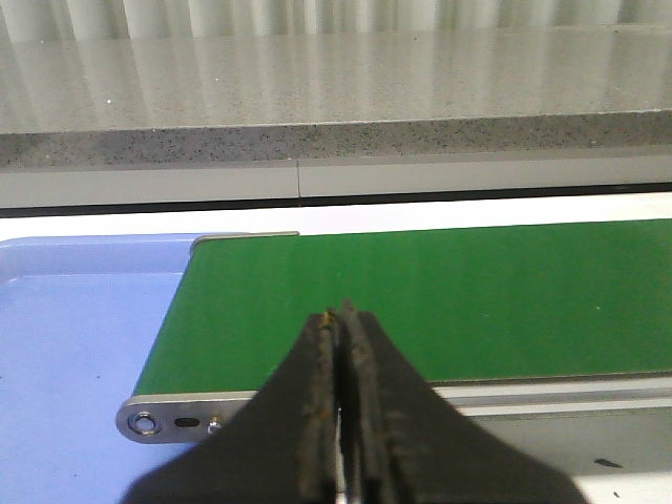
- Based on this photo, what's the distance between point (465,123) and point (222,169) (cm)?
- 26.2 centimeters
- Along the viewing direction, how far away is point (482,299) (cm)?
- 30.6 centimeters
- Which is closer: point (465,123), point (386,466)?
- point (386,466)
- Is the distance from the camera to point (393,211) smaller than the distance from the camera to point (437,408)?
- no
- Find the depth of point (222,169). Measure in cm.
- 55.7 centimeters
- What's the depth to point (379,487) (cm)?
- 6.9 centimeters
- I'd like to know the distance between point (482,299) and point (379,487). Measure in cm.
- 25.1 centimeters
